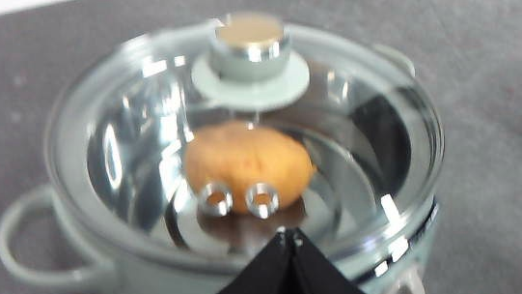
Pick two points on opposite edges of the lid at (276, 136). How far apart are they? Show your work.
Physical span ≈ 23.6 cm
Edges: (48, 165), (436, 117)
Span in the image = √((436 − 48)² + (165 − 117)²) = 391 px
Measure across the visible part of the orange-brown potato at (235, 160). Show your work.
Physical span ≈ 8.8 cm
Edges: (192, 140), (301, 192)
Span in the image = √((301 − 192)² + (192 − 140)²) = 121 px
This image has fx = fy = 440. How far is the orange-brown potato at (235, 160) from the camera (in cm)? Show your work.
Depth = focal length × physical span ÷ span in the image = 440 × 8.8 ÷ 121 = 32.0 cm
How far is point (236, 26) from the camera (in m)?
0.252
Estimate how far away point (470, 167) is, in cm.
44.7
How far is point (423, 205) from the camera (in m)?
0.242
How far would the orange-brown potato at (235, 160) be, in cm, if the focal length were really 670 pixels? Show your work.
Depth = focal length × physical span ÷ span in the image = 670 × 8.8 ÷ 121 = 48.7 cm
